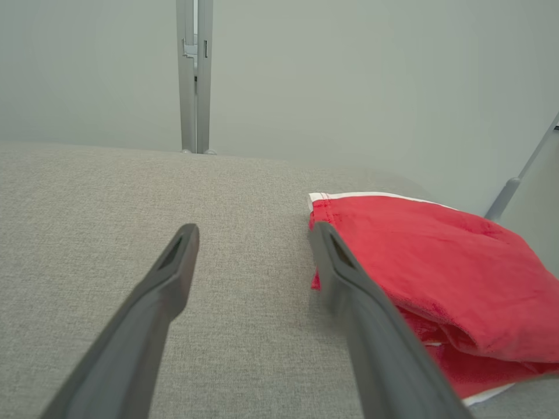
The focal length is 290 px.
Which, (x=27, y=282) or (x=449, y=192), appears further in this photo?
(x=449, y=192)

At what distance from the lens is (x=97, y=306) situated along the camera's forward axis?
19.0 centimetres

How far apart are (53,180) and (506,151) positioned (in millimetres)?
1107

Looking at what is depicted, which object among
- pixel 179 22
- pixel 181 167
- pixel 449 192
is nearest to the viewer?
pixel 181 167

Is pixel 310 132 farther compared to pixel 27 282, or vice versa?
pixel 310 132

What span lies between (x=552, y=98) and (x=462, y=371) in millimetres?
968

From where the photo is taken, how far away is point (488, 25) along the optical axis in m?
0.701

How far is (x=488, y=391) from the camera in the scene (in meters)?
0.192

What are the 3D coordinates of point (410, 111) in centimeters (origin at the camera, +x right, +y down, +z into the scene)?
(33.9, -25.7, 79.0)

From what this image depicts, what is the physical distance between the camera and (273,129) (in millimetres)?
762

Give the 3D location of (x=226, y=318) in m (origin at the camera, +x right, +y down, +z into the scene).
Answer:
(-0.039, 0.079, 0.206)

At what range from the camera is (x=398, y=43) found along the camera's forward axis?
69.2cm

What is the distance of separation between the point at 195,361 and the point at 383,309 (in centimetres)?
15.0

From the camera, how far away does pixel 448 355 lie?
0.652 feet

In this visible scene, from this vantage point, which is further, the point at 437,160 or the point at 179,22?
the point at 437,160

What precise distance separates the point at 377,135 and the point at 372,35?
0.803ft

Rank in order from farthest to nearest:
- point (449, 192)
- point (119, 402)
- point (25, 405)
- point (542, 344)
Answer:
point (449, 192) → point (542, 344) → point (25, 405) → point (119, 402)

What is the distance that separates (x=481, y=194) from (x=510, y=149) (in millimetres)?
156

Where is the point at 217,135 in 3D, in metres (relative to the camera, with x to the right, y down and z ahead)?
(-0.166, -0.198, 0.749)

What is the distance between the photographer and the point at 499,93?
2.615ft

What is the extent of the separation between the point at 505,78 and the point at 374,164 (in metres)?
0.376

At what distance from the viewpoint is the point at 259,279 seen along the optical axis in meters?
0.241

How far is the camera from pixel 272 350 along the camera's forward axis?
7.69 inches
